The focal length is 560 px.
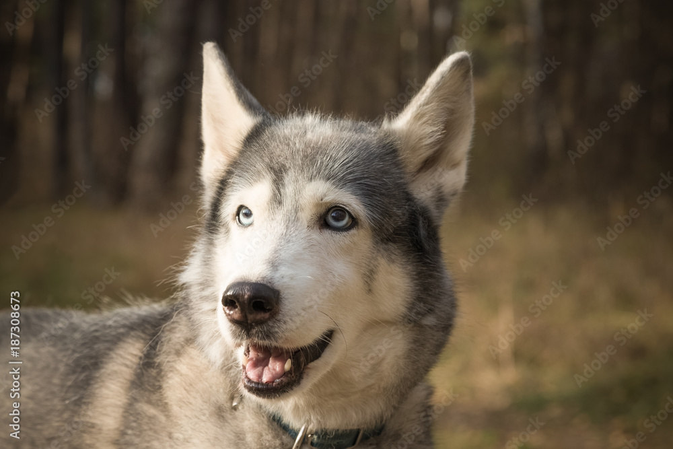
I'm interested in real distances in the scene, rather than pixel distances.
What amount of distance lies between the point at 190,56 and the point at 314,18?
12732mm

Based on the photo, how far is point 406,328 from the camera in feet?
9.10

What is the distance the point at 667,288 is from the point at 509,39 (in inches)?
422

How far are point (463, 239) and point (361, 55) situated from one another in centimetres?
1627

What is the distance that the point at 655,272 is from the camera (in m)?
7.54

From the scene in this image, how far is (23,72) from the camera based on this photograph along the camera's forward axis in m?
22.8

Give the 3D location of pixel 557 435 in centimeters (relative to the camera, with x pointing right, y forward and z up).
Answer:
(214, 538, -204)

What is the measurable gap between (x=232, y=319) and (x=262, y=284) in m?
0.22

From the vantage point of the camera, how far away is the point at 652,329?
6.64 meters

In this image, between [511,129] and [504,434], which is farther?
[511,129]

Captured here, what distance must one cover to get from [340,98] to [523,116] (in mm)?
6490

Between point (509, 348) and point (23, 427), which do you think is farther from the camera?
point (509, 348)

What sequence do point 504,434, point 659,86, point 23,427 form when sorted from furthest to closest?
point 659,86 > point 504,434 > point 23,427

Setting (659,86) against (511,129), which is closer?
(659,86)

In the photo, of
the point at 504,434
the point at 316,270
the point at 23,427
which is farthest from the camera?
the point at 504,434

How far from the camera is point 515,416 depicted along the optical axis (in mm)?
5676

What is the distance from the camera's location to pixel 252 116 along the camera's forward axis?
3238 mm

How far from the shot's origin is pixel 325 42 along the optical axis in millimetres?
24500

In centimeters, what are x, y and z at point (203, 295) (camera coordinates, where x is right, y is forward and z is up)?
(-68, 285, -36)

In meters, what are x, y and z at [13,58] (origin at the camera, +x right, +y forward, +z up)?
(-12.56, 21.61, 6.44)

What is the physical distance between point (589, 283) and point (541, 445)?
299cm

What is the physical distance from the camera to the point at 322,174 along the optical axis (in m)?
2.81

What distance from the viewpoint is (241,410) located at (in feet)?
8.95
